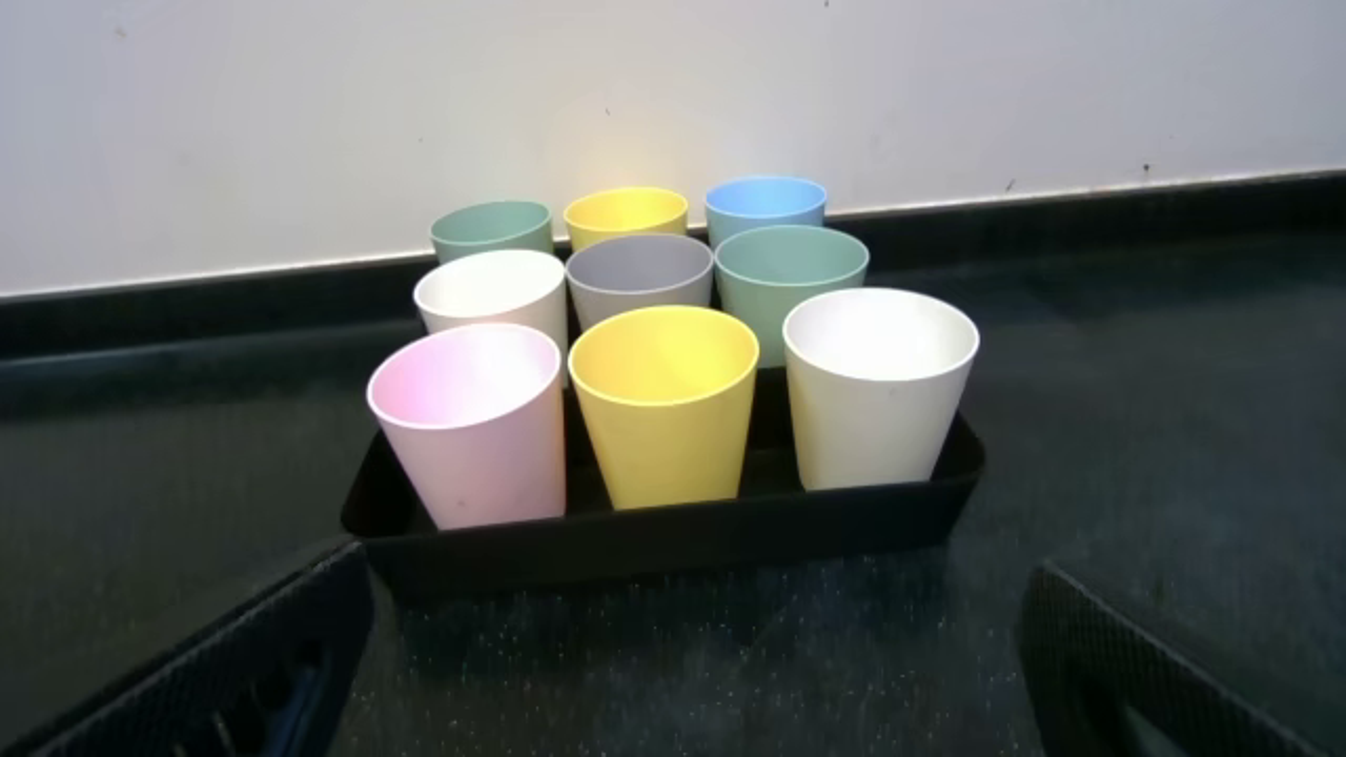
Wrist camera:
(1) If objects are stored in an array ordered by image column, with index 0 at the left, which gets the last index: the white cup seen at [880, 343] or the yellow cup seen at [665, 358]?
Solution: the white cup
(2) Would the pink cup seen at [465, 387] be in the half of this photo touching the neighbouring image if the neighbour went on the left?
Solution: yes
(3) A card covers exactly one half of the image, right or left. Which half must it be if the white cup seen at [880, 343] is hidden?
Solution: right
